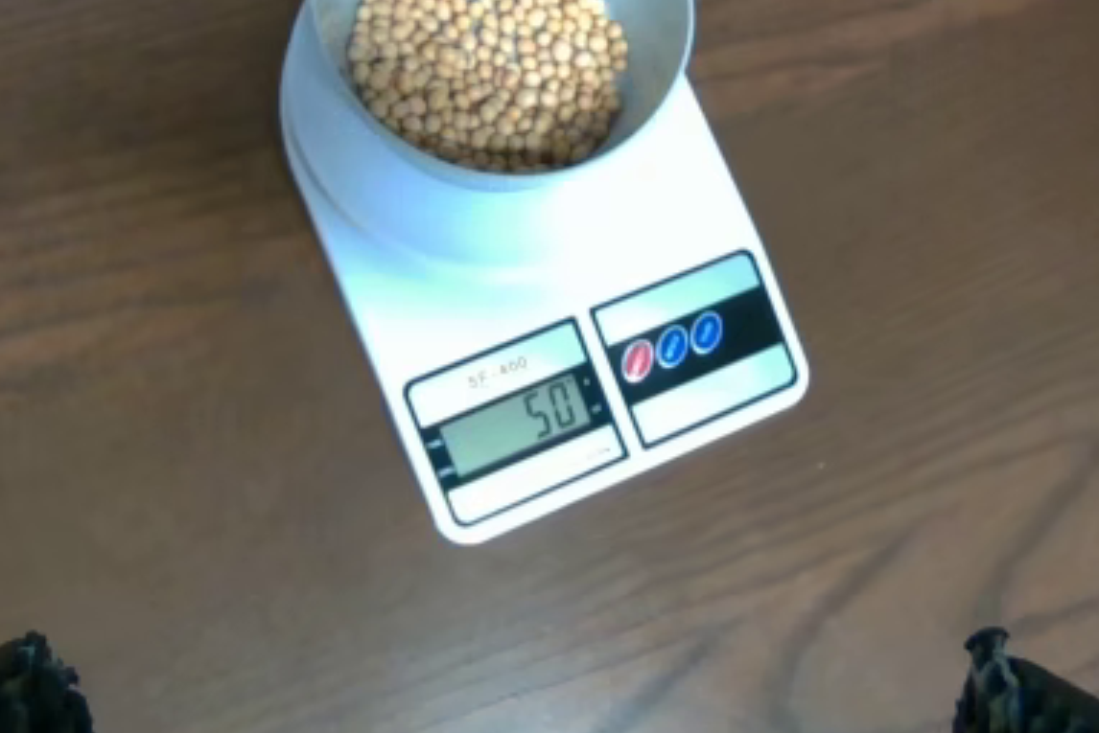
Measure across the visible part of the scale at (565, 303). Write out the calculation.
True span ~ 15.1 cm
Edges: (323, 243), (695, 95)
Apparent span = sqrt((695 - 323)**2 + (243 - 95)**2) = 400 px
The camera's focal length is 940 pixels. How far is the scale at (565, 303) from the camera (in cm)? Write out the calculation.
Distance from the camera = focal length * true span / apparent span = 940 * 15.1 / 400 = 35.5 cm
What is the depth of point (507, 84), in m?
0.316
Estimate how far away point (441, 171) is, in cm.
28.0
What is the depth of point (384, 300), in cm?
32.8
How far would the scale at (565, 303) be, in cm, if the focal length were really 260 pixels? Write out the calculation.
Distance from the camera = focal length * true span / apparent span = 260 * 15.1 / 400 = 9.8 cm
